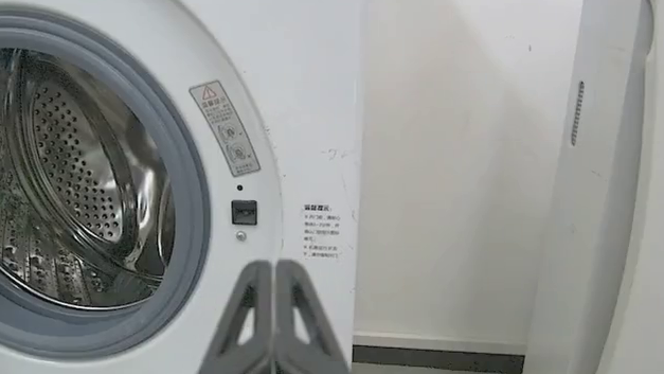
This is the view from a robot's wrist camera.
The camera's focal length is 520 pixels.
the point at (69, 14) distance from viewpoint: 16.1 inches.
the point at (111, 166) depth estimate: 32.6 inches.
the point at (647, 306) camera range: 23.7 inches.
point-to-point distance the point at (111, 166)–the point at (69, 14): 18.0 inches.
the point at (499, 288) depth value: 38.6 inches.
